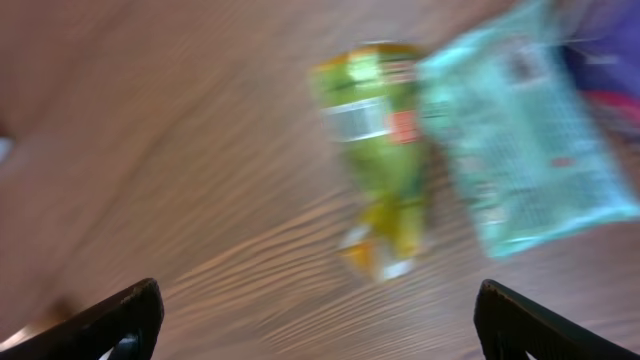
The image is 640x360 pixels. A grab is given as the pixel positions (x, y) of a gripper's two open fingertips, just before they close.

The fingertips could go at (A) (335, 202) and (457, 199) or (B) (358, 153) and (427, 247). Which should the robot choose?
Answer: A

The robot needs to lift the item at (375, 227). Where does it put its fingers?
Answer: [[343, 160], [444, 151]]

